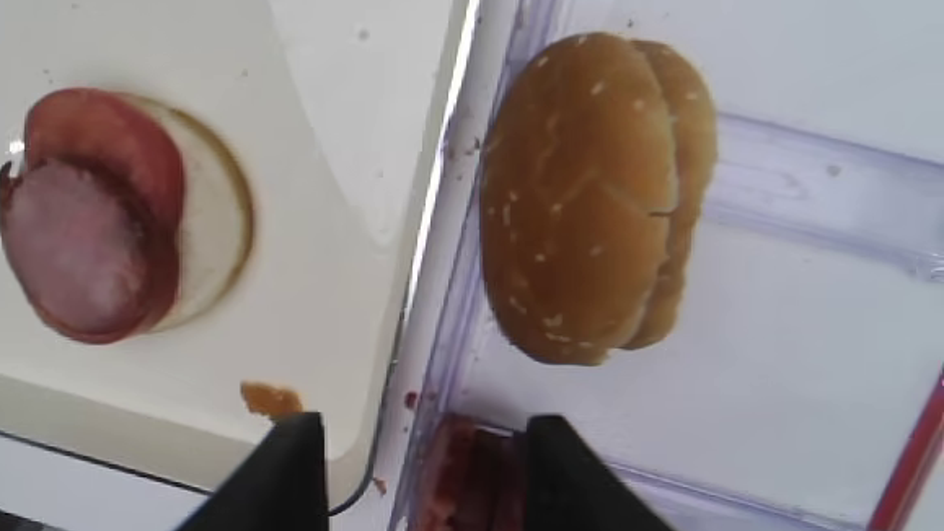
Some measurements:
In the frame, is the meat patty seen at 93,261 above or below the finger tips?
Above.

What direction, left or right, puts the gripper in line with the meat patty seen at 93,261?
Left.

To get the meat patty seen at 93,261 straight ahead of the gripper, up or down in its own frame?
Down.

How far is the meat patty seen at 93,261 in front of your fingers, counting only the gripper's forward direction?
15.2 centimetres.

